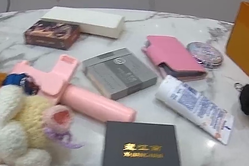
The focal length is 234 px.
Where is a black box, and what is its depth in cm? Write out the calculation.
Location: (140, 158)
Opposite edges: (102, 160), (180, 163)
Size in the image = √((180 - 102)² + (163 - 160)²) = 78 px
Real size ≈ 7.3 cm
Distance = focal length × real size / size in the image = 234 × 7.3 / 78 = 21.9 cm
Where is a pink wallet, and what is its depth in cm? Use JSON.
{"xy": [173, 57], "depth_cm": 34.4}
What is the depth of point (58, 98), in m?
0.272
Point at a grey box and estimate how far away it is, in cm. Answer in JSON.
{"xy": [118, 73], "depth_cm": 32.0}
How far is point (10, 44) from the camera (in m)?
0.406
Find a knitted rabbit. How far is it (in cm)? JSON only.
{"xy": [8, 133], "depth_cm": 18.3}
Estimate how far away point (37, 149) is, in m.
0.210
